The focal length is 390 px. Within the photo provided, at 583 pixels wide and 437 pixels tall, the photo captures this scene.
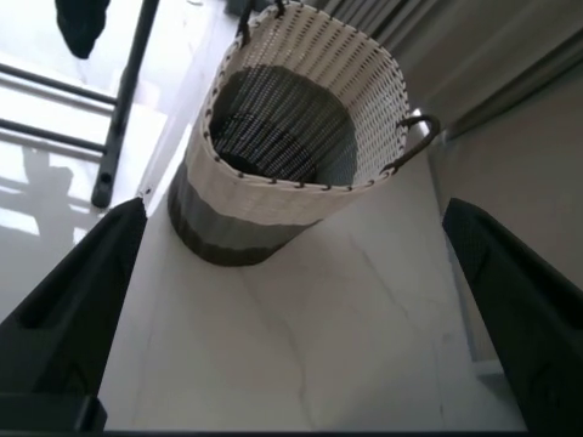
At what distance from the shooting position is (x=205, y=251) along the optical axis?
39.54 inches

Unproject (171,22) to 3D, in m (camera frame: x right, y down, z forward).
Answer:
(-0.383, -0.627, 1.224)

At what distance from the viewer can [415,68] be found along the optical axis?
1.480 meters

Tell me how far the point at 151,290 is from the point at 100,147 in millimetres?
370

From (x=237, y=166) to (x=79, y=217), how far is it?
0.431m

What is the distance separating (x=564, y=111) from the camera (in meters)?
1.346

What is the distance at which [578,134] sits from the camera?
1.299 meters

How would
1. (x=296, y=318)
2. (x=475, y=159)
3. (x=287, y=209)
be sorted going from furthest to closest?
(x=475, y=159), (x=296, y=318), (x=287, y=209)

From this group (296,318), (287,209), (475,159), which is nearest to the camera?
(287,209)

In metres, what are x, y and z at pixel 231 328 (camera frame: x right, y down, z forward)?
(-0.155, 0.281, 0.996)

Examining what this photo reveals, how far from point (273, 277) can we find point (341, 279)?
25.0 cm

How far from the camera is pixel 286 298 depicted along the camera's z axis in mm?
1133

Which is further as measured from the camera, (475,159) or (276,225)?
(475,159)

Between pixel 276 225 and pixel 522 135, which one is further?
pixel 522 135

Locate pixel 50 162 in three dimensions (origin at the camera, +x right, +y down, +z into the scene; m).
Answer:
(-0.553, -0.130, 0.857)

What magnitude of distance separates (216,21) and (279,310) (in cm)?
99.7

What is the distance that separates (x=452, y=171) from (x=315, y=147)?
0.796m

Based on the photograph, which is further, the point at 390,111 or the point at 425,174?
the point at 425,174

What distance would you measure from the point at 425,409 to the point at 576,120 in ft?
3.374

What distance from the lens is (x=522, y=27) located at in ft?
4.422

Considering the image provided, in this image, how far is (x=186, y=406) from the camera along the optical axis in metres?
0.850

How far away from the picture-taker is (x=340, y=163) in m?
1.035

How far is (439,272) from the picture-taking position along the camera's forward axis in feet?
5.027
